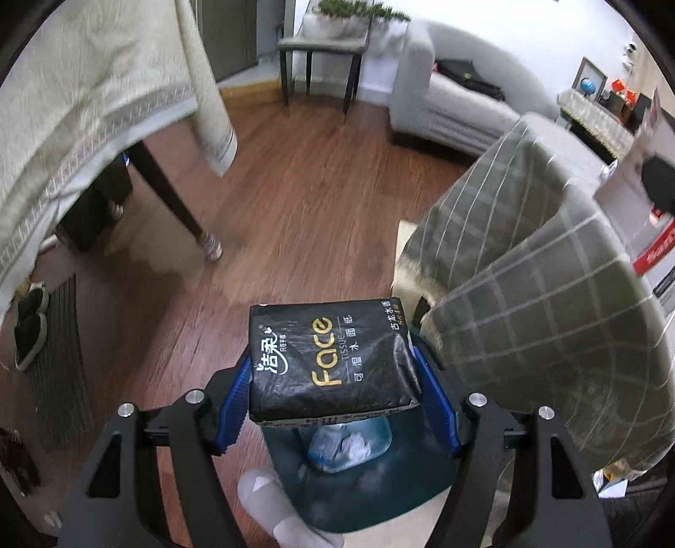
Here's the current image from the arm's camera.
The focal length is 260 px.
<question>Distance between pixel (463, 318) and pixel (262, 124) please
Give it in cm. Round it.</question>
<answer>127</answer>
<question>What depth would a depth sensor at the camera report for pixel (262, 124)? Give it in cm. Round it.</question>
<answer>109</answer>
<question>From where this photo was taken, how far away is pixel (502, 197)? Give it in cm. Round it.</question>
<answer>21</answer>
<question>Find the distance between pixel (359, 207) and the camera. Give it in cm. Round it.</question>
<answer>82</answer>
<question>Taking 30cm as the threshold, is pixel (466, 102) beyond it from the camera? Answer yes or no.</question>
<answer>yes</answer>
